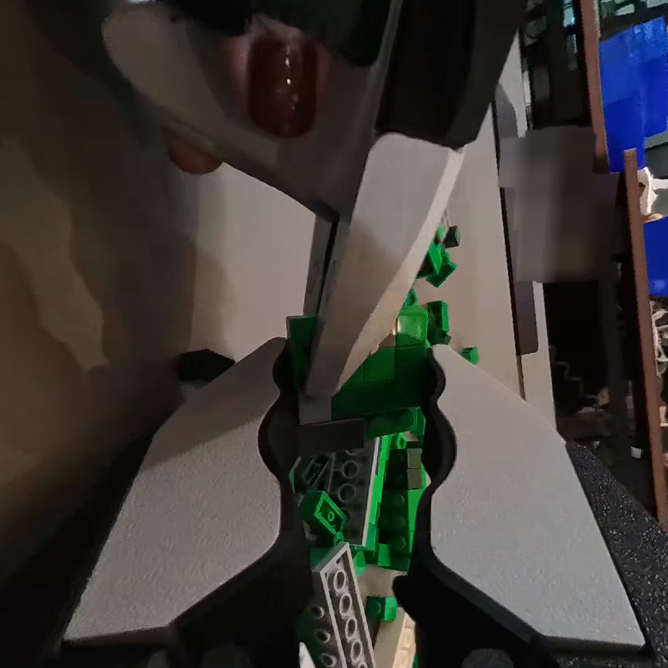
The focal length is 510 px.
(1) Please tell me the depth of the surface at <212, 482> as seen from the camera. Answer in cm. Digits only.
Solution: 8.2
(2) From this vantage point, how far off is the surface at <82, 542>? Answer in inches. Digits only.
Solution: 2.8
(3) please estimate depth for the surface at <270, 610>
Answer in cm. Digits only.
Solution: 6.7
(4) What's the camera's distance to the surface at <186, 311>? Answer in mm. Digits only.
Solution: 131
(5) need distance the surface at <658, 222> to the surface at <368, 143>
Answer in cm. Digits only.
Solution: 184.3
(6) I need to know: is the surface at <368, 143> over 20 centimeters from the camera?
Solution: no
